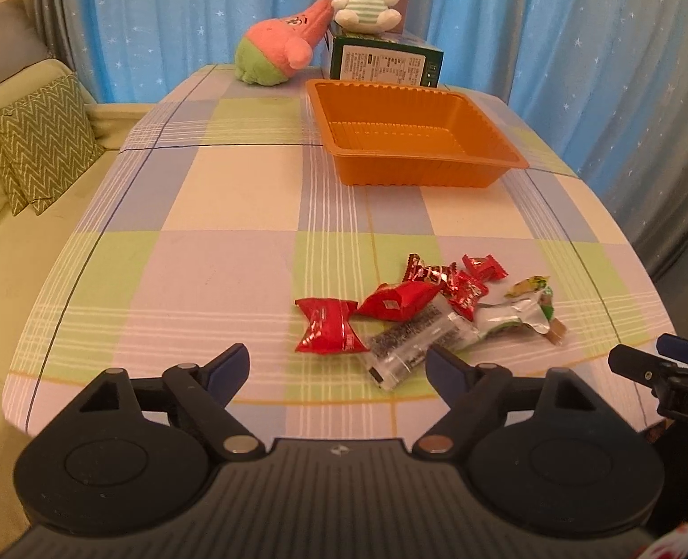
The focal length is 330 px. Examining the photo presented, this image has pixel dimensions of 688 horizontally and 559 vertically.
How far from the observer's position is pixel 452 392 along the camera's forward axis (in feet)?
0.363

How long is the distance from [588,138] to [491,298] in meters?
0.935

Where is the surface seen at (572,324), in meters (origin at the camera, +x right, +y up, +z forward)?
(0.247, -0.050, 0.296)

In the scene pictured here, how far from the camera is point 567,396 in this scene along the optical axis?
7.5 cm

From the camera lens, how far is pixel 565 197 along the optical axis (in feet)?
1.497

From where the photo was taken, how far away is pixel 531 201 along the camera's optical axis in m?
0.429

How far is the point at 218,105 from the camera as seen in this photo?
1.633ft

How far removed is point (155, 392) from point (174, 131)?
480 mm

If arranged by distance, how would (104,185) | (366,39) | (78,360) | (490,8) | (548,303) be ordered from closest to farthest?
(78,360) → (548,303) → (104,185) → (366,39) → (490,8)

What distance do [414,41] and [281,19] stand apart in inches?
10.86

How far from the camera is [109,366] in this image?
21.3cm

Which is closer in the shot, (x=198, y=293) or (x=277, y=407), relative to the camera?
(x=277, y=407)

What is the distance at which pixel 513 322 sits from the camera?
0.261 metres

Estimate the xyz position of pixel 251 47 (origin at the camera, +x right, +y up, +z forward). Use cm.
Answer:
(-17.5, 44.3, 50.5)

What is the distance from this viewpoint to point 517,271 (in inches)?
13.18

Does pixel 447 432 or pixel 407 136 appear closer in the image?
pixel 447 432

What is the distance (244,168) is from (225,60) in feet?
2.430

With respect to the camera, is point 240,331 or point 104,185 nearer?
point 240,331

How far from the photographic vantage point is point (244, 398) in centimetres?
22.1

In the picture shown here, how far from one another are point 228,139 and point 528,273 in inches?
16.95

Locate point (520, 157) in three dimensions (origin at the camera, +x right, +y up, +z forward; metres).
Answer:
(0.239, 0.163, 0.381)

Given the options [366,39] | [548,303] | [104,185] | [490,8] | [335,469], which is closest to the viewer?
[335,469]

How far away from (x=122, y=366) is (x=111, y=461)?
0.713 ft
